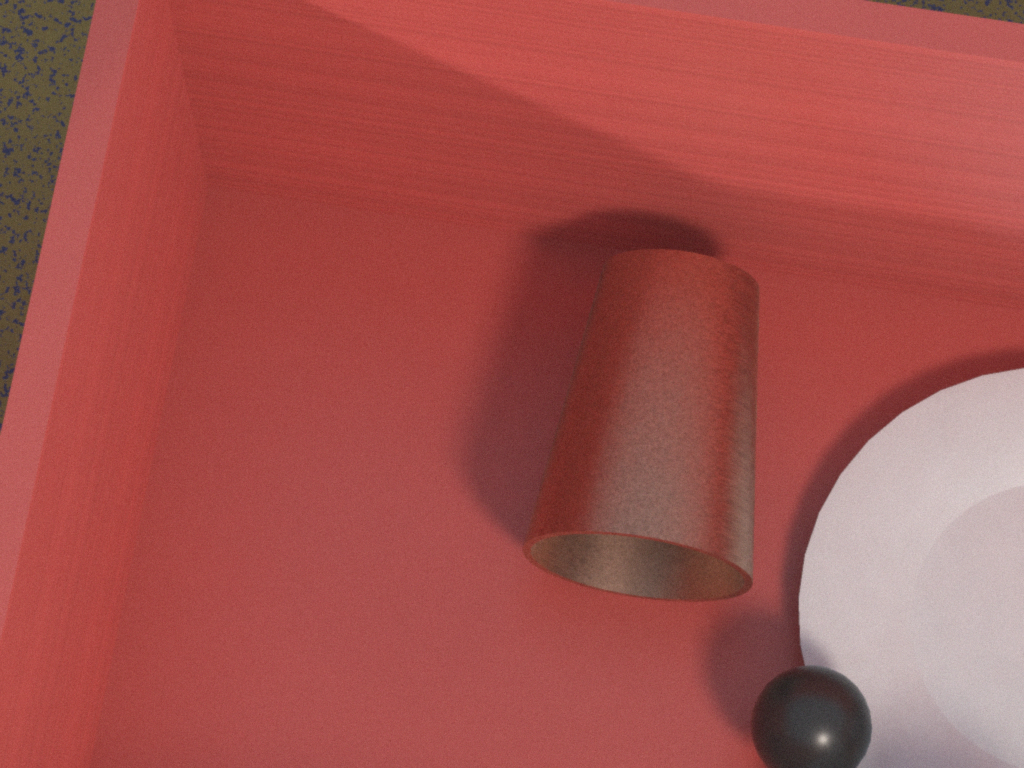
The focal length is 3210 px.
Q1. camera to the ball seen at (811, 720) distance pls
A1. 1.111 meters.

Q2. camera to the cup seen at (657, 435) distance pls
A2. 1.119 meters.

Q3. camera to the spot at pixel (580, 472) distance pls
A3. 1.122 meters.

